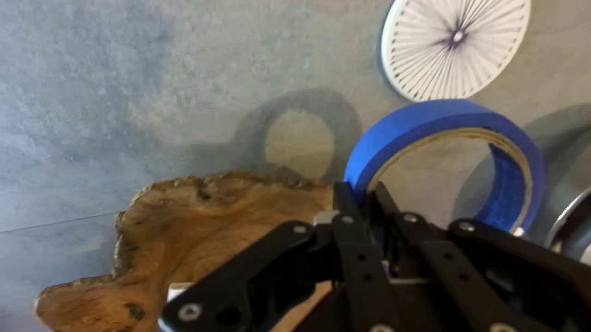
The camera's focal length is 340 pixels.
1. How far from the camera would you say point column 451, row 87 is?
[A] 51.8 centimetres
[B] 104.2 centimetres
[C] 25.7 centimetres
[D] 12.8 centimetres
[C] 25.7 centimetres
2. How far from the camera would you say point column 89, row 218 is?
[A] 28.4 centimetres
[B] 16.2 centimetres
[A] 28.4 centimetres
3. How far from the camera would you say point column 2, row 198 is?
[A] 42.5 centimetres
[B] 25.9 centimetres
[B] 25.9 centimetres
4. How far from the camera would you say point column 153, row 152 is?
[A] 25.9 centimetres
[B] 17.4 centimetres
[A] 25.9 centimetres
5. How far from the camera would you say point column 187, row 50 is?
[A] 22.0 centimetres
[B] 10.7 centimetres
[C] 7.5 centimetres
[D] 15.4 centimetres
[A] 22.0 centimetres
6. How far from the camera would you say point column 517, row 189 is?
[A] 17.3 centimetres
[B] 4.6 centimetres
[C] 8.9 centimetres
[A] 17.3 centimetres
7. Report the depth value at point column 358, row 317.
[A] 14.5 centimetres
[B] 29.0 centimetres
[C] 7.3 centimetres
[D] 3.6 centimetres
[C] 7.3 centimetres
